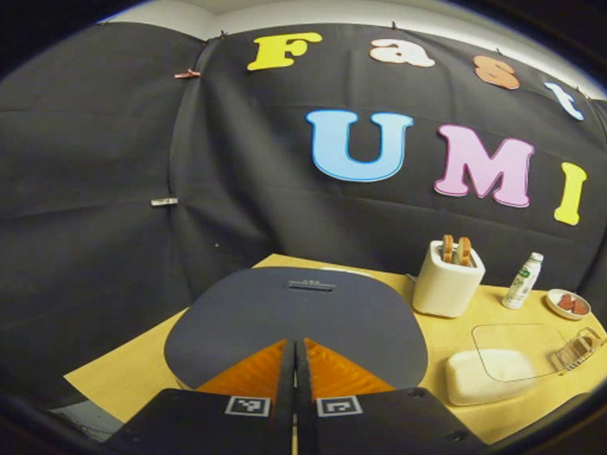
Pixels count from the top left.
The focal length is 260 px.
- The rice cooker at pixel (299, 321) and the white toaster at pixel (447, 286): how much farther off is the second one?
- 30.0 cm
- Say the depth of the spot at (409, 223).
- 76.8 cm
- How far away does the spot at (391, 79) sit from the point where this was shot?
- 66.4 cm
